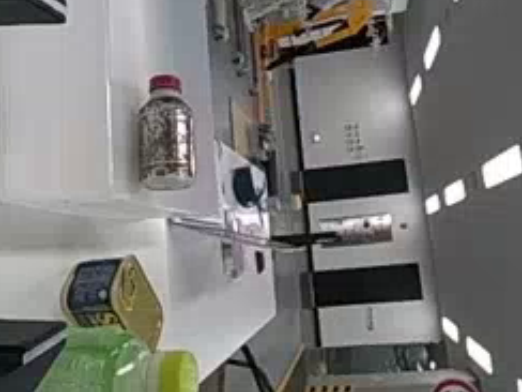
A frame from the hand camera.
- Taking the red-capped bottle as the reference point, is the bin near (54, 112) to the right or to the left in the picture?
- Left.
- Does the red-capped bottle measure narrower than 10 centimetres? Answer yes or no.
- Yes.
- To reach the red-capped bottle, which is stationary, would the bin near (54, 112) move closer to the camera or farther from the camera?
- Farther.
